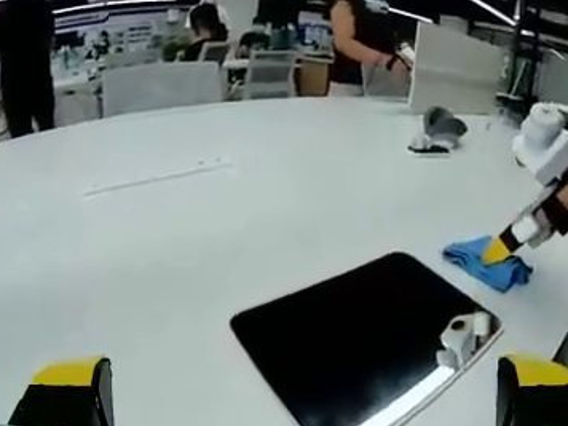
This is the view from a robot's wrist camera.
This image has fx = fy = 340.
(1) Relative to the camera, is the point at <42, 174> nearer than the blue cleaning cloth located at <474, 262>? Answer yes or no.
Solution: No
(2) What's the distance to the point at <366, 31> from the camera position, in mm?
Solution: 1540
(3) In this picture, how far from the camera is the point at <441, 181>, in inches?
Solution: 25
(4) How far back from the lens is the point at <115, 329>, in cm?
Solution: 28
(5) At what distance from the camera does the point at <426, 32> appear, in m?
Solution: 1.08
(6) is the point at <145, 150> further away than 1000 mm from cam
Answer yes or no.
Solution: No
